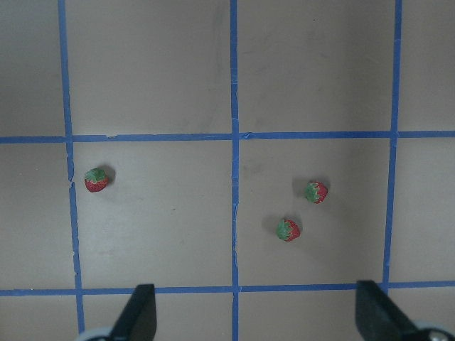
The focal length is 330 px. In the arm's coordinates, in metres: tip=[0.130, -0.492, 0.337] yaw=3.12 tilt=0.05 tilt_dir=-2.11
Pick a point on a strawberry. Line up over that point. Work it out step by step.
Strawberry: pixel (95, 177)
Spot straight below the gripper: (233, 196)
Offset right in the image ~ -0.193 m
Offset up in the image ~ 0.035 m
Image right, in the arm's axes = (cos(yaw), sin(yaw)) = (cos(3.12), sin(3.12)) = (-1.000, 0.022)
Image up, in the arm's axes = (-sin(yaw), cos(yaw)) = (-0.022, -1.000)
Move = offset right * image right + offset up * image up = -0.193 * (-1.000, 0.022) + 0.035 * (-0.022, -1.000) = (0.192, -0.039) m
Goal = tip + move = (0.130, -0.492) + (0.192, -0.039) = (0.322, -0.531) m
Length of the move = sqrt(0.192**2 + (-0.039)**2) = 0.196 m
Lined up before the move (within 0.02 m)? 0.196 >= 0.02, so no
